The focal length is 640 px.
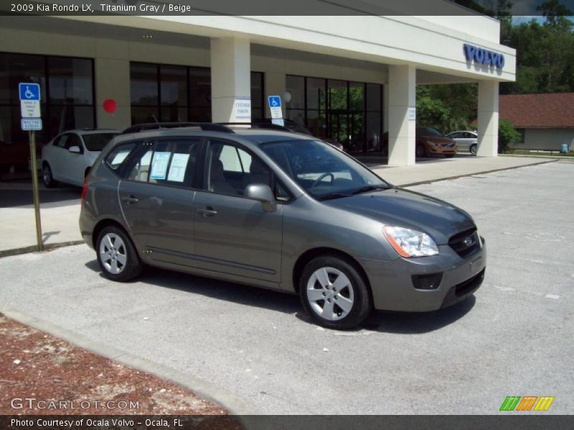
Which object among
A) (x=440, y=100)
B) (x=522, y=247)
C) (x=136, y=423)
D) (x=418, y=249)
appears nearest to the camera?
(x=136, y=423)

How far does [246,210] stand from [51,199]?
1008 centimetres

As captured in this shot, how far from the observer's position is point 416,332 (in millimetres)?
5715

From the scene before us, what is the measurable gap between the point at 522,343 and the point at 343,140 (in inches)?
1188

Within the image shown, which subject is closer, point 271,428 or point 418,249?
point 271,428

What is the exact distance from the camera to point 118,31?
65.1ft

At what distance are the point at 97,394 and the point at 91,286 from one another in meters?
3.14

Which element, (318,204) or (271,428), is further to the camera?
(318,204)

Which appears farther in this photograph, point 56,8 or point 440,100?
point 440,100

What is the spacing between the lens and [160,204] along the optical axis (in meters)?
6.81

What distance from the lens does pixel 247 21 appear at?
15539 mm

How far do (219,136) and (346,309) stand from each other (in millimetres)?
2250

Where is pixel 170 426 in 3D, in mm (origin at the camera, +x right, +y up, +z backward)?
(-708, -1287, -3908)

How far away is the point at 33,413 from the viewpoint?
13.3 ft

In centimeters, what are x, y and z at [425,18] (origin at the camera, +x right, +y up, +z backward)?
(563, 800, -2623)

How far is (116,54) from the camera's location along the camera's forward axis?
2153cm

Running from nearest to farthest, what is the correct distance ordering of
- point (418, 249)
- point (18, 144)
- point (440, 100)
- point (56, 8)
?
point (418, 249)
point (56, 8)
point (18, 144)
point (440, 100)

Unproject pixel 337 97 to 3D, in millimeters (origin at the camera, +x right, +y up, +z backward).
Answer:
(2645, 6171, -33656)

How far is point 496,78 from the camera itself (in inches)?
1278

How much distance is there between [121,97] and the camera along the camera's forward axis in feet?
71.7

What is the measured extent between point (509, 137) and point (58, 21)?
103 ft

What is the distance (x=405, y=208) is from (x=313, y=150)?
53.6 inches

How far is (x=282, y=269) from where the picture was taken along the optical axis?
5.97 metres
